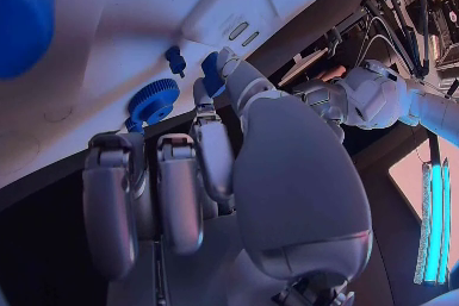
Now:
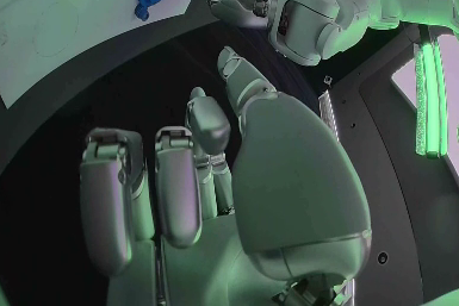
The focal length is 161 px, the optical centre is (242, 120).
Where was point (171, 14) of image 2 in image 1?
[175, 114]
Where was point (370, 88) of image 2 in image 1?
[365, 181]
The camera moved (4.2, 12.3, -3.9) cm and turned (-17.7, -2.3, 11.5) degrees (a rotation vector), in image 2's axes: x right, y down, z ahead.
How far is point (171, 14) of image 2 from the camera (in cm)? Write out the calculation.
In image 1: (175, 114)
Lens distortion: too large to triangulate
Estimated depth ≈ 32.0 cm
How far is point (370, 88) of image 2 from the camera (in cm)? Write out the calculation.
In image 1: (365, 181)
Lens distortion: too large to triangulate
Estimated depth ≈ 183.3 cm
